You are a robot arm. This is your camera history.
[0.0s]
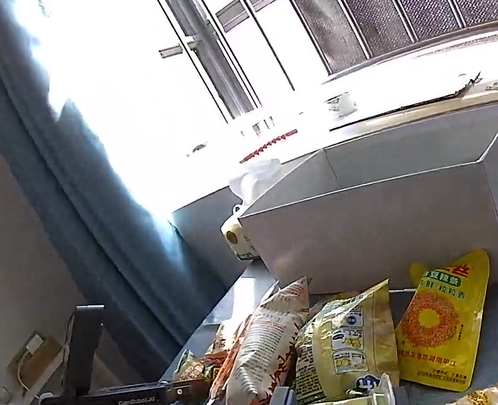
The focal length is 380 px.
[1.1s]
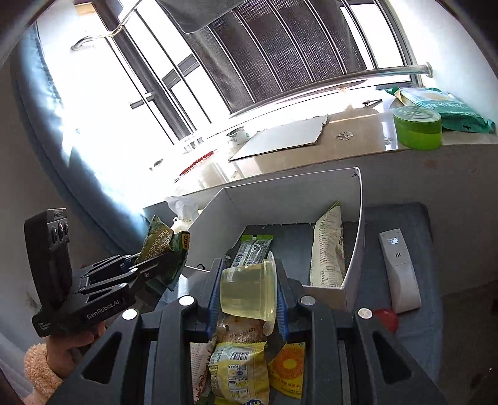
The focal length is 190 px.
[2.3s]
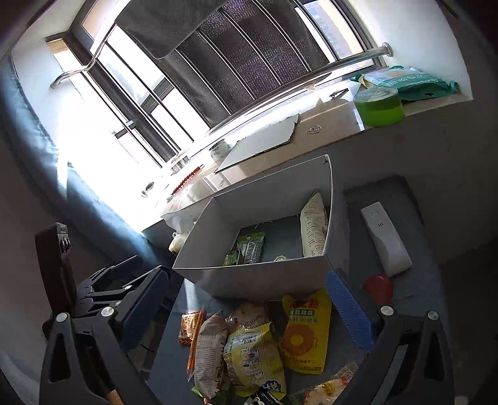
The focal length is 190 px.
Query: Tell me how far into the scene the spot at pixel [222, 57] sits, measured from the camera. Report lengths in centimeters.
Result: 56.7cm
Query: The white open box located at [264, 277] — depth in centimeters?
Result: 24.6cm
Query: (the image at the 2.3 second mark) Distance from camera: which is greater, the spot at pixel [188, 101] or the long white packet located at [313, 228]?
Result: the spot at pixel [188, 101]
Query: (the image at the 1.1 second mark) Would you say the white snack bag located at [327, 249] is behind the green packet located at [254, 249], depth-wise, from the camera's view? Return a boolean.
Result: false
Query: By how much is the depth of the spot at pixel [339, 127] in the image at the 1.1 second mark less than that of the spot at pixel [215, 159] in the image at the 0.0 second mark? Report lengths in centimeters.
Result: 71.6cm
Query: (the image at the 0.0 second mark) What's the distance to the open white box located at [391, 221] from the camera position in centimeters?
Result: 31.9cm
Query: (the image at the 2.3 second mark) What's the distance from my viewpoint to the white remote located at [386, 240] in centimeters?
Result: 22.7cm
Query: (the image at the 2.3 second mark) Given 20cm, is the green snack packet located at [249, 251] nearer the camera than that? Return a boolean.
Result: false
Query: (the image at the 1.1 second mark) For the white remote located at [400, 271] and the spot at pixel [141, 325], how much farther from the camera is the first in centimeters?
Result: 13.5cm
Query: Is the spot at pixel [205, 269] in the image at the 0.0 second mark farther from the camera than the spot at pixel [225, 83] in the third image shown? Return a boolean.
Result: true
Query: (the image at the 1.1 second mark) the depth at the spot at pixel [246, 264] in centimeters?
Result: 36.4cm
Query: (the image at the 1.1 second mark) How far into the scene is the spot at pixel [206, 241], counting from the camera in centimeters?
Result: 38.4cm
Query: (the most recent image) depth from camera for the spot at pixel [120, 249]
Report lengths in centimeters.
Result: 60.0cm
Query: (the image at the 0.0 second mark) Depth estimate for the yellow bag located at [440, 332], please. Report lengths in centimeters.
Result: 24.3cm
